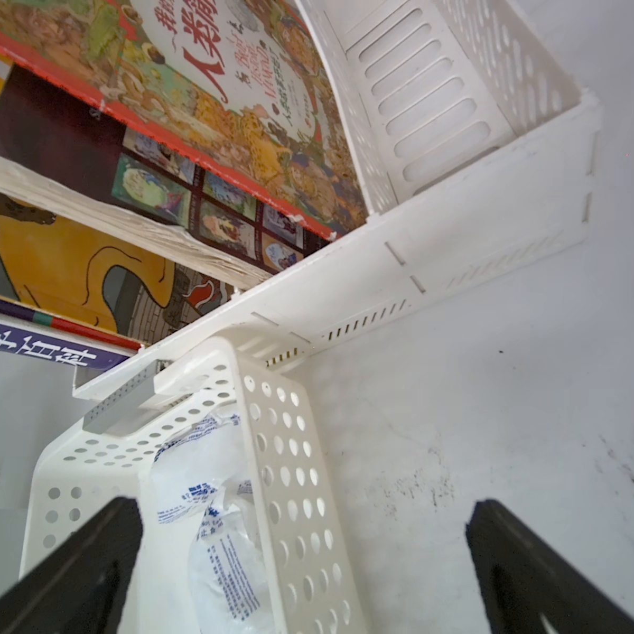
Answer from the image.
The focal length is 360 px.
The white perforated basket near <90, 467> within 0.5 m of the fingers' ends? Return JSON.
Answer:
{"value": true}
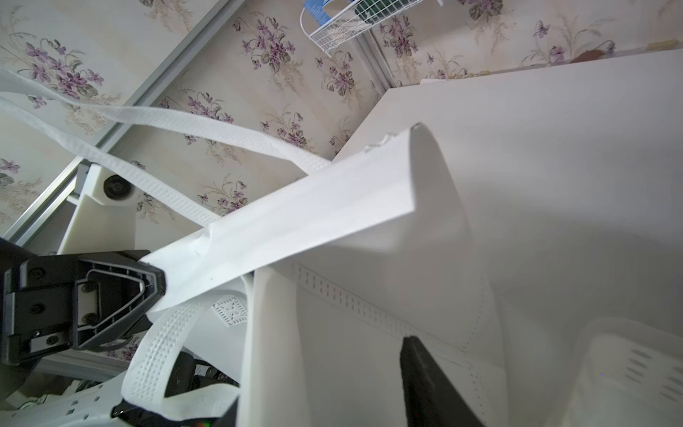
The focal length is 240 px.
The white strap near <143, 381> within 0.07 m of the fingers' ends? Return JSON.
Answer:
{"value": false}
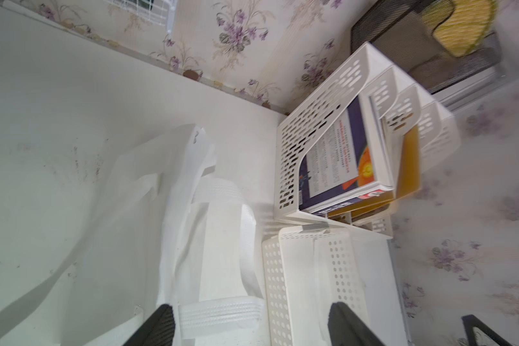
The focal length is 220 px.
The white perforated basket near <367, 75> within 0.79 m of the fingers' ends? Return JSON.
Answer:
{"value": true}
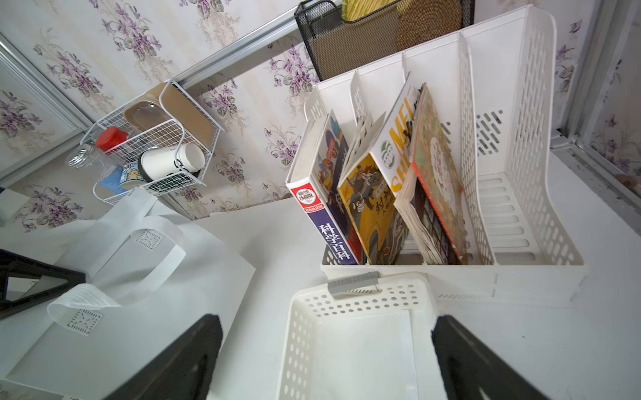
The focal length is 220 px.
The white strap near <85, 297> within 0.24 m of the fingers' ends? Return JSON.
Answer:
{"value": false}
